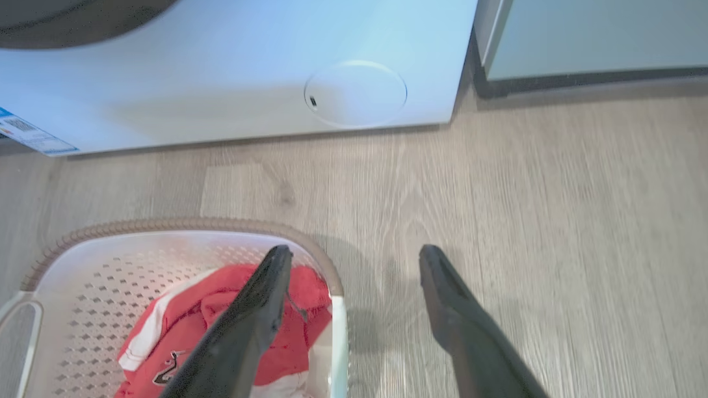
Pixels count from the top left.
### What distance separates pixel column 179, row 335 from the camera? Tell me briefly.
From where the picture was taken, pixel column 179, row 335 is about 0.310 meters away.

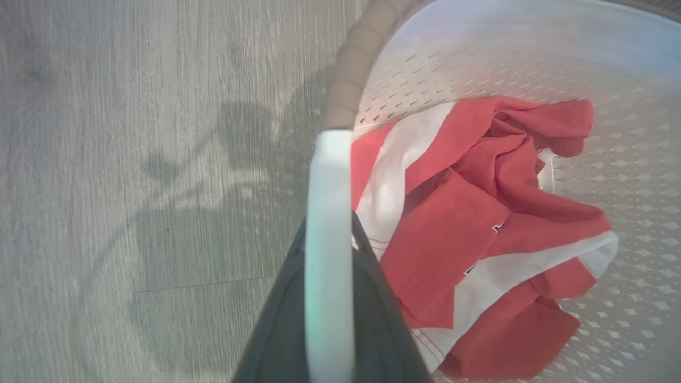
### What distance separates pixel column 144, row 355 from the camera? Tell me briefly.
From where the picture was taken, pixel column 144, row 355 is about 0.190 meters away.

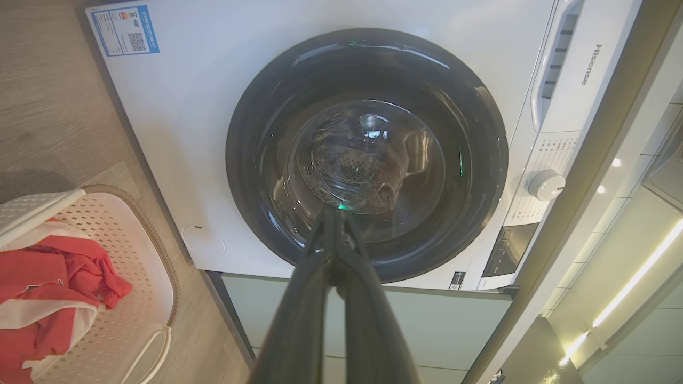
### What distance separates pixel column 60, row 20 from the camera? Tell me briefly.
From where the picture was taken, pixel column 60, row 20 is about 0.386 meters away.

